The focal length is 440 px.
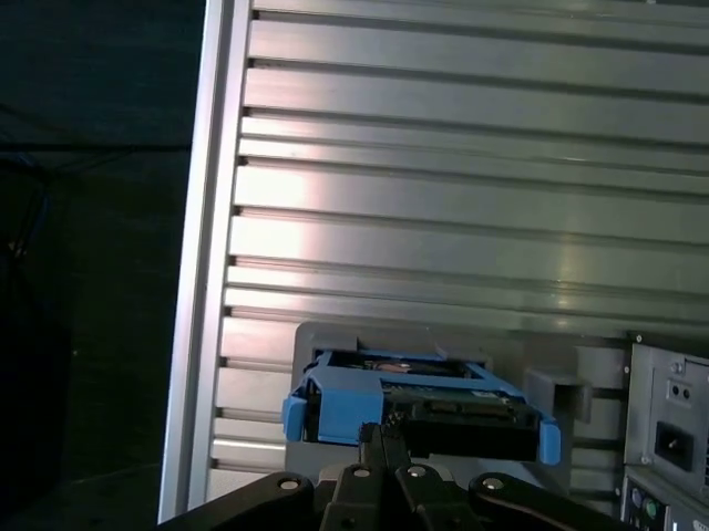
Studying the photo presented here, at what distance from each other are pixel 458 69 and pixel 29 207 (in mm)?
1210

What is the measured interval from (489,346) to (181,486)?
0.263 meters

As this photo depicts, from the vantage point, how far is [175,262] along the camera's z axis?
1.153 m

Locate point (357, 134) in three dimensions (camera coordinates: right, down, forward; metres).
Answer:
(0.002, -0.107, 0.345)

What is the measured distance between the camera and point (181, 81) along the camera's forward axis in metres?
1.192

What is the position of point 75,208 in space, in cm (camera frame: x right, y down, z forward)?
(-74.6, -16.6, 116.1)

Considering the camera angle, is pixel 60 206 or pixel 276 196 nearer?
pixel 276 196

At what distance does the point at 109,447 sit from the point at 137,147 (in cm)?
79.8

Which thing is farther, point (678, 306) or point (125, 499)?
point (125, 499)

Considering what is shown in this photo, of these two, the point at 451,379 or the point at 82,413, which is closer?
the point at 451,379

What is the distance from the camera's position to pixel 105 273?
1.154 metres

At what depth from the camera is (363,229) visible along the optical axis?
0.343 m

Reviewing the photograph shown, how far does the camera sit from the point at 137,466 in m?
1.143

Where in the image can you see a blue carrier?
[305,409]

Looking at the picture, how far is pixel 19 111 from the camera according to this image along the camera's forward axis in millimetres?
1192

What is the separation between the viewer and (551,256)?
0.342m

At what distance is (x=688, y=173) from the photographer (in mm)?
342

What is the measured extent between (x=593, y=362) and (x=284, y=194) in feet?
0.903
